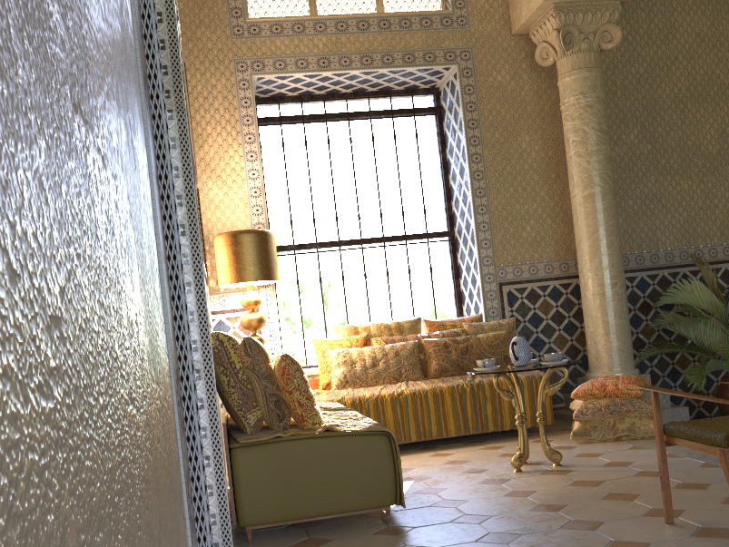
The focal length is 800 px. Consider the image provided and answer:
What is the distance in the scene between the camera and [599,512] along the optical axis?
5.66 meters

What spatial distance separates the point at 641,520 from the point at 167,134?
453 centimetres

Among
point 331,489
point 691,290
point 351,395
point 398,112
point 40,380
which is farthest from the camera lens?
point 398,112

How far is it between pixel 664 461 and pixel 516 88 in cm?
724

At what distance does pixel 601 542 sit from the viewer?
492cm

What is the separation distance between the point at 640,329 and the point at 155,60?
34.1 ft

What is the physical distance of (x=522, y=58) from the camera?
450 inches

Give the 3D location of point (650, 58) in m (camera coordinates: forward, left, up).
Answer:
(11.78, -4.09, 3.06)

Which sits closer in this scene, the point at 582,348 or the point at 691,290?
the point at 691,290

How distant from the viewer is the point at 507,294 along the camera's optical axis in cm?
1110

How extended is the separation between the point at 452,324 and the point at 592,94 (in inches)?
136

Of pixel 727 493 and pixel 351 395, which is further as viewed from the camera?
pixel 351 395

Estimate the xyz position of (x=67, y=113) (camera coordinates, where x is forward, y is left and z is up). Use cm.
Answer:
(77, 28, 15)

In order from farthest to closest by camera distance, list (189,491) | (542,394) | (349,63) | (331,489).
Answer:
1. (349,63)
2. (542,394)
3. (331,489)
4. (189,491)

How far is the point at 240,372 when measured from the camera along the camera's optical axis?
6095 millimetres

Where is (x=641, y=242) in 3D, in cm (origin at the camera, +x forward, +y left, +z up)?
(1150, -393, 43)

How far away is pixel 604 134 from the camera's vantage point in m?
10.6

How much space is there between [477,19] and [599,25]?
66.4 inches

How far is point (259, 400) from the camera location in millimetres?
6089

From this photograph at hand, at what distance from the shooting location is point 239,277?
30.7ft

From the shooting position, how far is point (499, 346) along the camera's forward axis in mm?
10212

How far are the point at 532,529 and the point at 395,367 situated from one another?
461cm

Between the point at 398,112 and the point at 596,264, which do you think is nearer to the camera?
the point at 596,264
